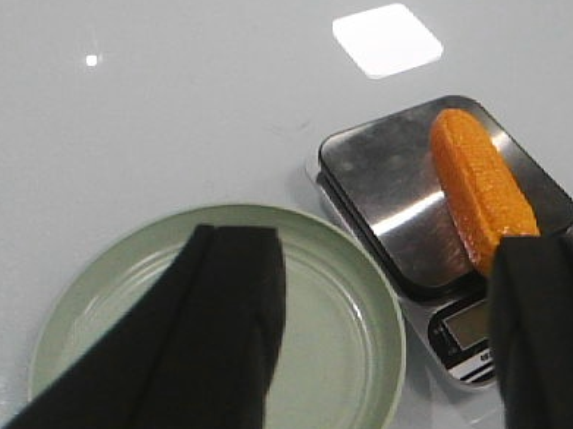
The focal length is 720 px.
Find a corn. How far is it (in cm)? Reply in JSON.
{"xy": [488, 207], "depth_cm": 41.1}
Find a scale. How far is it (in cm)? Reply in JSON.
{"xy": [371, 173], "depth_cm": 47.3}
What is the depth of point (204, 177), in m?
0.505
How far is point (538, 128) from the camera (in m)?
0.577
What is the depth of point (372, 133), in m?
0.501
